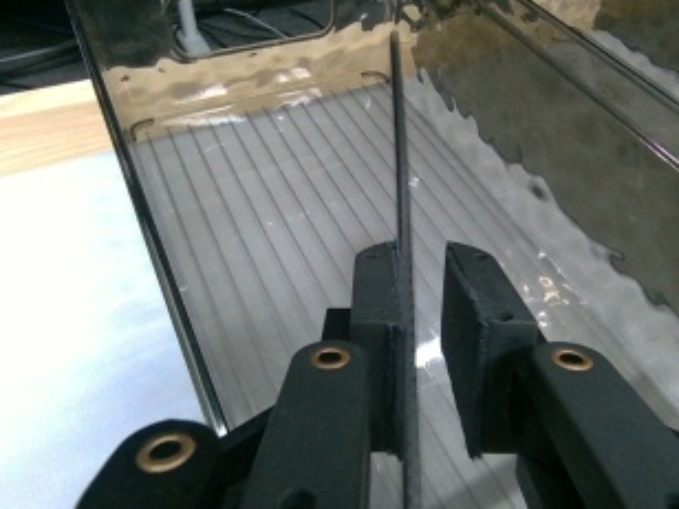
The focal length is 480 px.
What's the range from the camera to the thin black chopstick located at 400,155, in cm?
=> 24.8 cm
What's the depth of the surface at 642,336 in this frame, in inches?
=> 7.2 in
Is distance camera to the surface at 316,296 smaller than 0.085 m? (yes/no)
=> No
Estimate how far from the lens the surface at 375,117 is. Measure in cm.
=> 26.8 cm
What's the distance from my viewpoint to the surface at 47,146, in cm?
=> 25.5 cm
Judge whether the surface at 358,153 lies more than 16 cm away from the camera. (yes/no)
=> Yes
